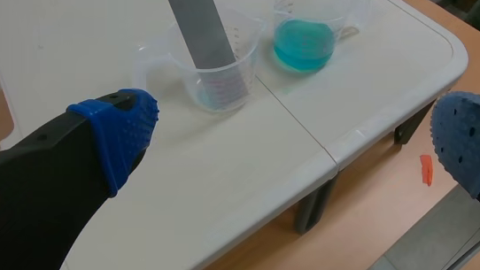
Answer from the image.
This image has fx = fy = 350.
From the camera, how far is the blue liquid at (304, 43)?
That's 40.9 centimeters.
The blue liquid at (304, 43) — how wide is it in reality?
It measures about 7.4 centimeters.
